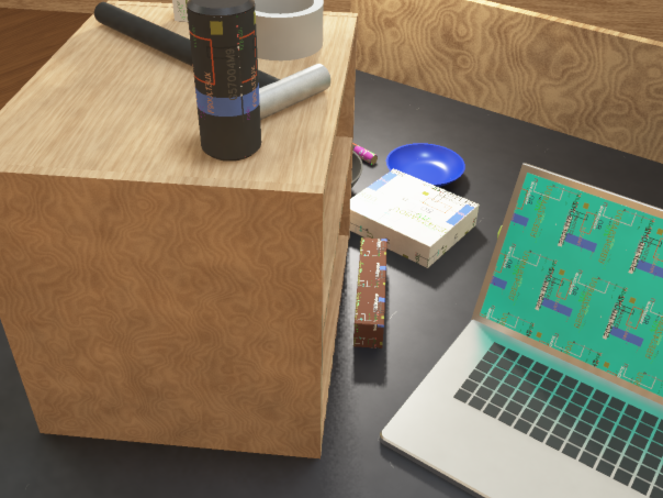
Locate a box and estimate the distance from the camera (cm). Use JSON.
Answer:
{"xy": [370, 294], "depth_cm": 97.4}

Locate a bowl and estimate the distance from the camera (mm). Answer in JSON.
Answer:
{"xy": [427, 163], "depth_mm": 1304}

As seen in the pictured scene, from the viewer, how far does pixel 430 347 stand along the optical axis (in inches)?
37.64

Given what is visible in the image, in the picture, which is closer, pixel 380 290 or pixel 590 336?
pixel 590 336

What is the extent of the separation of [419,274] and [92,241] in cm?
53.4

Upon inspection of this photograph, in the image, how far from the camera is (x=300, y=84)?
71.5cm

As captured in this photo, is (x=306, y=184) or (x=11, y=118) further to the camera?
(x=11, y=118)

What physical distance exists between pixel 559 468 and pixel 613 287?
22.4 cm

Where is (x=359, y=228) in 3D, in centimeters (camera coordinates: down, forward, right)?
(-3.2, 113.4, 4.3)

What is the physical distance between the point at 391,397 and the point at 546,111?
75.1cm

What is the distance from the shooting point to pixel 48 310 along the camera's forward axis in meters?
0.72

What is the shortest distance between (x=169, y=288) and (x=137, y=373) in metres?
0.13

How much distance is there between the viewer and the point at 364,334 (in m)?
0.94

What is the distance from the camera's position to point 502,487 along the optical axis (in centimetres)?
78.1

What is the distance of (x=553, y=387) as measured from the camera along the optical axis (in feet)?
2.92

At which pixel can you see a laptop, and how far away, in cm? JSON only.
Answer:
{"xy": [563, 360], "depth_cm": 92.6}

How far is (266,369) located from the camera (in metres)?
0.74

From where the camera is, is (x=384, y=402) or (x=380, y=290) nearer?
(x=384, y=402)

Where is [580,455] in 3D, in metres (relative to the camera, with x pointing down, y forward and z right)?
(0.225, 0.814, 0.271)

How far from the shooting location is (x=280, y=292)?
2.220 feet
